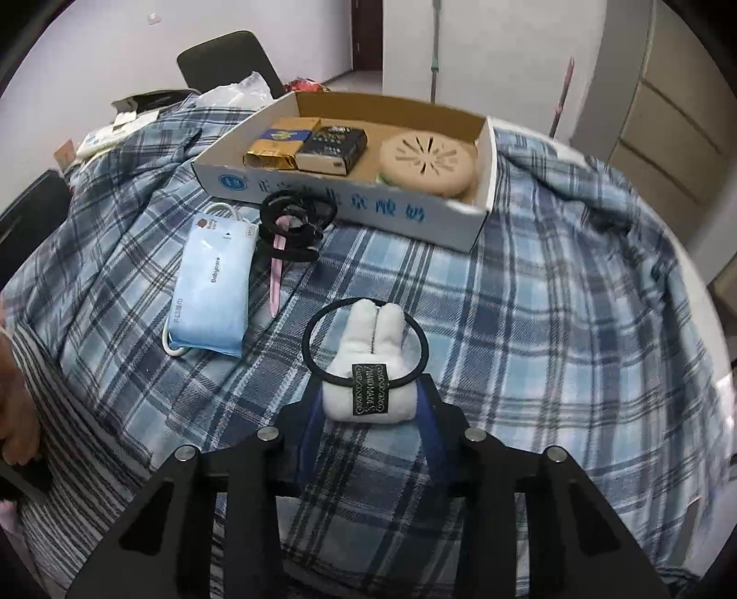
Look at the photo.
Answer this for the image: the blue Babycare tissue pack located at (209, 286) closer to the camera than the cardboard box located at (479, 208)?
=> Yes
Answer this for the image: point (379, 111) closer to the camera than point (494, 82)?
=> Yes
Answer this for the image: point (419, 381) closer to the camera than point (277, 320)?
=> Yes
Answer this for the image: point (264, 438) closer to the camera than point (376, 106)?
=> Yes
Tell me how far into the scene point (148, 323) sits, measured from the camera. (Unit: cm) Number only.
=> 15.7
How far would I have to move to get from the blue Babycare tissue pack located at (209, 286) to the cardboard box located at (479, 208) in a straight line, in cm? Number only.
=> 15.7
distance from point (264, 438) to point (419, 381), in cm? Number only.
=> 6.4
